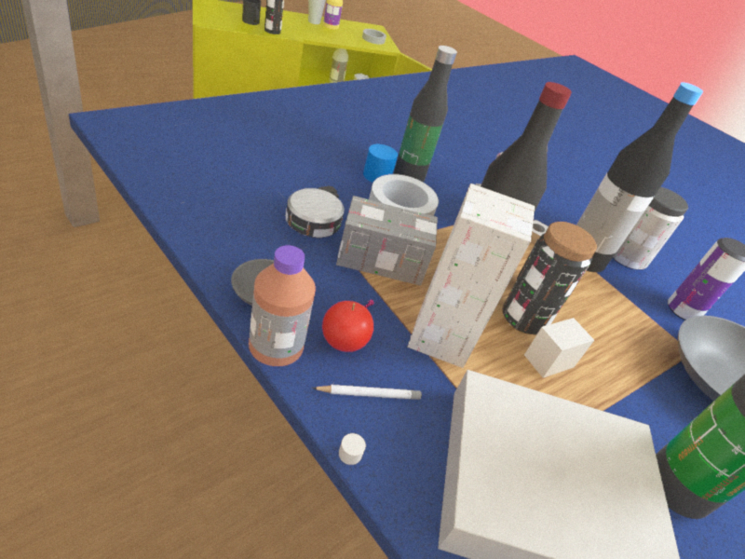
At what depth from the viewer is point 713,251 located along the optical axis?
0.780 metres

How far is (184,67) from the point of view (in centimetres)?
320.3

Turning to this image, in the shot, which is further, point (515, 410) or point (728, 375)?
point (728, 375)

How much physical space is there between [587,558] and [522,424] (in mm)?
135

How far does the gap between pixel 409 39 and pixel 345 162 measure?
3982mm

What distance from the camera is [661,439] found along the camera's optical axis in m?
0.653

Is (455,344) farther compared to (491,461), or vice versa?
(455,344)

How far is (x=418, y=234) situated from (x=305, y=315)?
8.86 inches

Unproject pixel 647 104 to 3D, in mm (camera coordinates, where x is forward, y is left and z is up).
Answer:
(1597, -824, 523)

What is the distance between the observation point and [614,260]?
0.926m

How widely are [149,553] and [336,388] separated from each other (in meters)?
0.998

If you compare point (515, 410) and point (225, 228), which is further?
point (225, 228)

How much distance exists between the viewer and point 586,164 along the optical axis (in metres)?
1.191

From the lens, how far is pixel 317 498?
57.51 inches

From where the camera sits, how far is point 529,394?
23.46 inches

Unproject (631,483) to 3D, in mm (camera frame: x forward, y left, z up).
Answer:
(539, -262, -206)

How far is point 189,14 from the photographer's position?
151.15 inches

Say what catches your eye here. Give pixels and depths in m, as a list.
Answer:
- bottle (426, 119): 0.882 m
- can (314, 212): 0.778 m
